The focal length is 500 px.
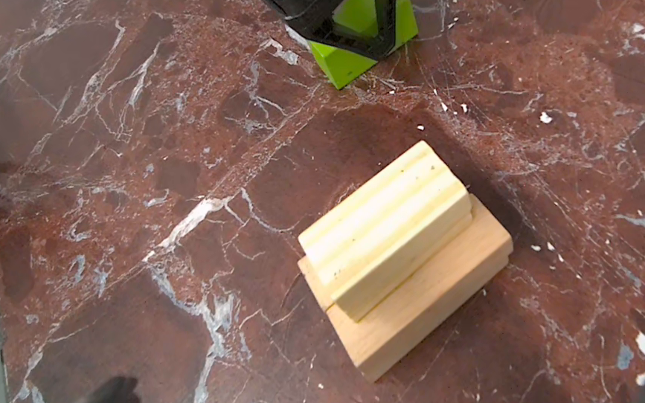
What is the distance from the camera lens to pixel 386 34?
272 mm

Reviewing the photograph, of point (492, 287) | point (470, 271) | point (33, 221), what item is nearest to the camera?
point (470, 271)

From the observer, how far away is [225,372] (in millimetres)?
250

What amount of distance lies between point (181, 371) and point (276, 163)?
10.6cm

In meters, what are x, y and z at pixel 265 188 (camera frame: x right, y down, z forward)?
(-0.030, -0.009, 0.288)

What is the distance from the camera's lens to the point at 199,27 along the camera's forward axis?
37.8 centimetres

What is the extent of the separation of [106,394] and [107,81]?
1.085 feet

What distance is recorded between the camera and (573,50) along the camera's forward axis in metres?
0.25

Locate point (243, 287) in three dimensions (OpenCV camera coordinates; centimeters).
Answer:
(-3.7, 3.7, 26.6)

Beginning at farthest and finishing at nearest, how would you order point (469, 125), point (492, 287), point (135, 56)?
point (135, 56)
point (469, 125)
point (492, 287)

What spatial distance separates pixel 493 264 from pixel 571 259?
1.45 inches

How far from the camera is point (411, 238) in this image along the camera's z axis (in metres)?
0.18

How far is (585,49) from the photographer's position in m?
0.25

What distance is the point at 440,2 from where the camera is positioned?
0.30 meters

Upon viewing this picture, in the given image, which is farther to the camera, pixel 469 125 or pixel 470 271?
pixel 469 125

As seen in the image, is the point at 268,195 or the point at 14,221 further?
the point at 14,221

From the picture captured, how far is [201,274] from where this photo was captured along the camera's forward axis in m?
0.28

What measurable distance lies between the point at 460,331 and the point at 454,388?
21 millimetres

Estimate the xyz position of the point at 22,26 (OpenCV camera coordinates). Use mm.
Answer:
(-265, -150, 467)

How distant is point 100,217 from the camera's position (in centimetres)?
32.2

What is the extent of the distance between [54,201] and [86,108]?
70 millimetres

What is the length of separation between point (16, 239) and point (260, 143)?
6.34 inches
